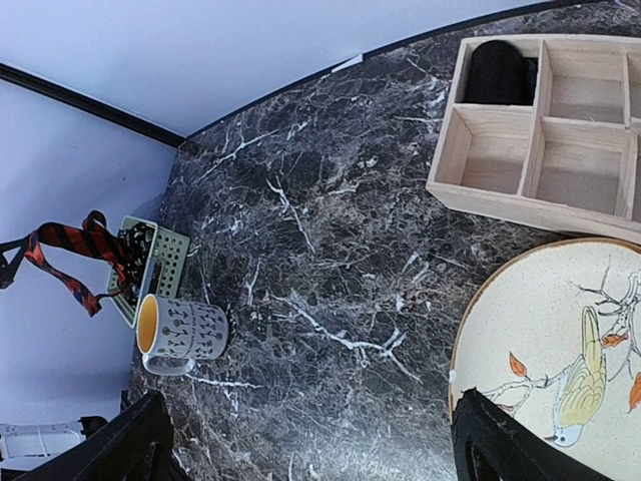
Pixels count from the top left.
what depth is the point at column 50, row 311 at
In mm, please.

669 mm

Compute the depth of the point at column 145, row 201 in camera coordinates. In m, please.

0.854 m

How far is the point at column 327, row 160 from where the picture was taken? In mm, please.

436 mm

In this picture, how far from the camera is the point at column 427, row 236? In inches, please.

12.3 in

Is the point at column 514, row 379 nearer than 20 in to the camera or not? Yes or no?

yes

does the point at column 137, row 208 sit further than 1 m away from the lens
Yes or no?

no

